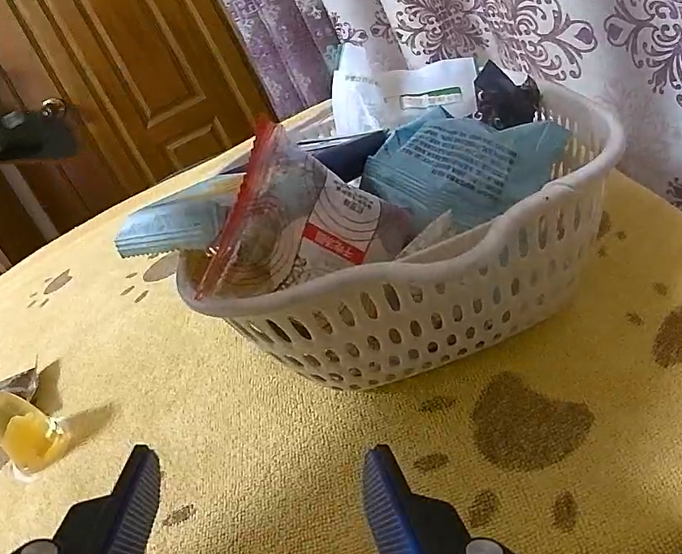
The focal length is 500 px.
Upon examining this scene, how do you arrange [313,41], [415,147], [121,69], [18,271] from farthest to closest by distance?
[121,69] → [313,41] → [18,271] → [415,147]

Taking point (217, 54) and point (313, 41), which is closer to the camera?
point (313, 41)

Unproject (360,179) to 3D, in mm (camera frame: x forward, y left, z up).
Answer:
(209, -9, 41)

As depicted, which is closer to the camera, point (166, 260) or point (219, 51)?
point (166, 260)

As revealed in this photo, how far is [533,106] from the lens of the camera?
7.75 inches

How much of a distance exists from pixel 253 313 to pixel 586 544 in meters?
0.115

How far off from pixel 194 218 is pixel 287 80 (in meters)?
0.969

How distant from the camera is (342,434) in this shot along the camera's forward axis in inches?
7.02

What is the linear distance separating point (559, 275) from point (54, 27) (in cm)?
147.2

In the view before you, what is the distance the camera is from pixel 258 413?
203 millimetres

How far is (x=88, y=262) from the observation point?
454 millimetres

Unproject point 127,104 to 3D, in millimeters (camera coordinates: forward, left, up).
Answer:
(1269, 586, 509)

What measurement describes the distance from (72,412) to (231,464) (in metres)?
0.133

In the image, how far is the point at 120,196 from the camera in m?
1.385

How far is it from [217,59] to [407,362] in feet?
4.334

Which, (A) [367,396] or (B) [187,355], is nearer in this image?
(A) [367,396]

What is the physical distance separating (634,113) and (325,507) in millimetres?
301

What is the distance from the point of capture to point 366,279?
0.412 ft

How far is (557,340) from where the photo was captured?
17.6cm

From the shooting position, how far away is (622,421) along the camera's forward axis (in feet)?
0.450

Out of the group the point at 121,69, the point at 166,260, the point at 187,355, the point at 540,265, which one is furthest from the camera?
the point at 121,69

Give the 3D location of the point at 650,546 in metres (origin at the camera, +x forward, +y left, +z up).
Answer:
(0.101, -0.088, -0.067)

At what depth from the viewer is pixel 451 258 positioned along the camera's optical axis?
128 mm
